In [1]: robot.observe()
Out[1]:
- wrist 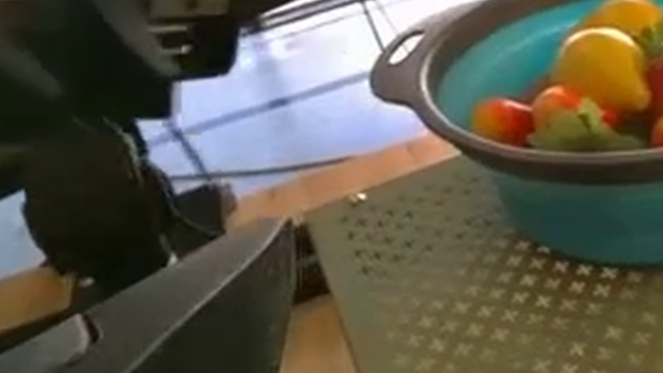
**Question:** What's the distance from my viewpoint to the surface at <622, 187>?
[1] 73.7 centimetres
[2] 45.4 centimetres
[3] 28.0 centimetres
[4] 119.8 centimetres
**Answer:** 3

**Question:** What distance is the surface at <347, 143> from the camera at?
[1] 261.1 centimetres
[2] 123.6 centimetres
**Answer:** 1

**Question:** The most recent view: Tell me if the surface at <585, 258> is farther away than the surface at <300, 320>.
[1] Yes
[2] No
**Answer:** 2

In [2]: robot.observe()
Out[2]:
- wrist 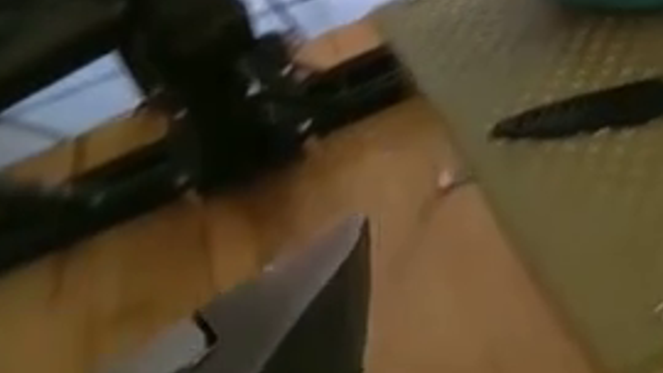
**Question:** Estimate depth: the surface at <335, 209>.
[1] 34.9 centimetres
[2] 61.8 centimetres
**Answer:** 2

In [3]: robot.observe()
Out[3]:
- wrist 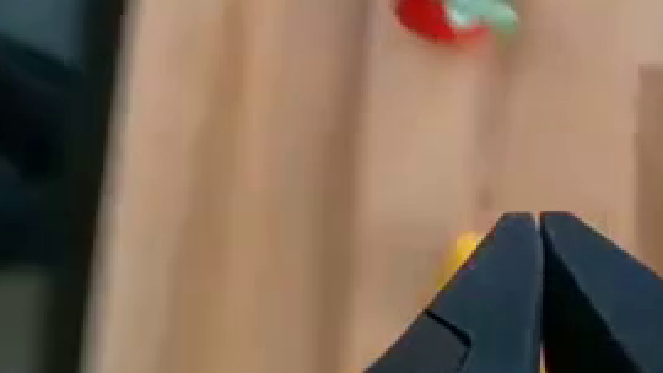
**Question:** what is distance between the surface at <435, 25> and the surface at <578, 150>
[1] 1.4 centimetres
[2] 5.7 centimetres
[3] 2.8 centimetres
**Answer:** 2

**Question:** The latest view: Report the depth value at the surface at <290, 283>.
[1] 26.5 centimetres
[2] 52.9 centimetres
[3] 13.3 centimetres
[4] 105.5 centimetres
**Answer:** 1

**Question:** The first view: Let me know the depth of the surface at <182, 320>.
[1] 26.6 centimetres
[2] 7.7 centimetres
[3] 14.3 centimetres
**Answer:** 2

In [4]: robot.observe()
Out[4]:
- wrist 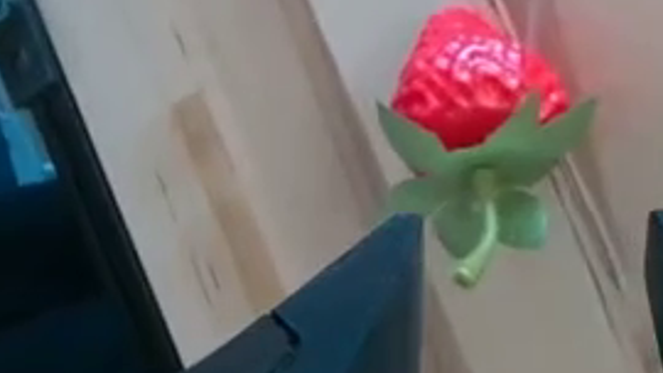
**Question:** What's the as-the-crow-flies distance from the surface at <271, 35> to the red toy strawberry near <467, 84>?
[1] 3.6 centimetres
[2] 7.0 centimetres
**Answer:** 2

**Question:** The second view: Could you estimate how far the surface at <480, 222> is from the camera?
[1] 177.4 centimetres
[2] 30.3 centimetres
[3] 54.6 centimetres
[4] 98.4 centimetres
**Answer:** 3

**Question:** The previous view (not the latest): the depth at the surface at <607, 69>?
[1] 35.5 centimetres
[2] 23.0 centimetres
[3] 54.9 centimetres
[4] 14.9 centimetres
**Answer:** 2

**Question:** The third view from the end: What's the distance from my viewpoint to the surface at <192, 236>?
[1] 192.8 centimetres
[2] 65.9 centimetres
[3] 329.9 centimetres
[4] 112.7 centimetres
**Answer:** 2

